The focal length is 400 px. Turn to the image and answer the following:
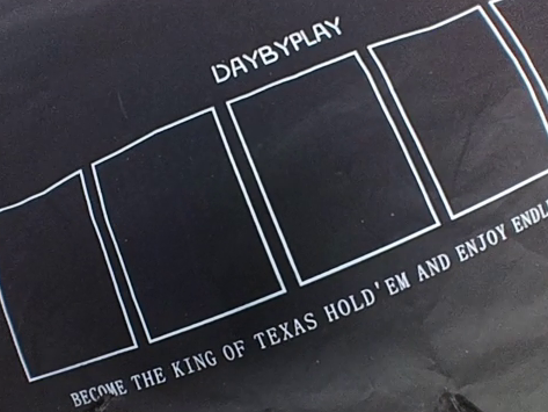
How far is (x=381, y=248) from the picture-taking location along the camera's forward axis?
0.555 ft

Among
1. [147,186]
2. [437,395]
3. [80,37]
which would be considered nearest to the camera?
[437,395]

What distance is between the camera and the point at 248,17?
0.199 metres

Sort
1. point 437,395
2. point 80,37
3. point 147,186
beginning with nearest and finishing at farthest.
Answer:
point 437,395
point 147,186
point 80,37

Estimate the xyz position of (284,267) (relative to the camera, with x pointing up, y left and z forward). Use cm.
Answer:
(-2.7, -0.5, 17.1)

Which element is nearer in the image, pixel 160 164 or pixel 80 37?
pixel 160 164

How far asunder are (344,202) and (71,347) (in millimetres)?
152

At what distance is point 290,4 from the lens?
197 millimetres

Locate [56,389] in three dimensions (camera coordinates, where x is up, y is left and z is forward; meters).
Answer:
(-0.094, 0.114, 0.168)

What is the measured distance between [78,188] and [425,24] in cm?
20.1

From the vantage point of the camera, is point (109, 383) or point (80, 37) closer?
point (109, 383)

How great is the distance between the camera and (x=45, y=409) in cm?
16.6

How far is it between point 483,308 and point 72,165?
0.712ft

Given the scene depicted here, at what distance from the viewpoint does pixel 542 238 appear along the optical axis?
16.1 centimetres

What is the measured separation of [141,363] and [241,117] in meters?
0.127

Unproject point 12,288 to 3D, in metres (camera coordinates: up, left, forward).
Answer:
(-0.044, 0.143, 0.180)

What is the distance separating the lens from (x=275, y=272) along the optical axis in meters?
0.171

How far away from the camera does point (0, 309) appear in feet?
0.585

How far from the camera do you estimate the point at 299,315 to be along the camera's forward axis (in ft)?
0.547

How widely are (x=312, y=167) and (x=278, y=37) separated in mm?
73

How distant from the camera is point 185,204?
0.594 ft

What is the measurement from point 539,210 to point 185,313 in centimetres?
17.6

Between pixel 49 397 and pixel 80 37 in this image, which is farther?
pixel 80 37
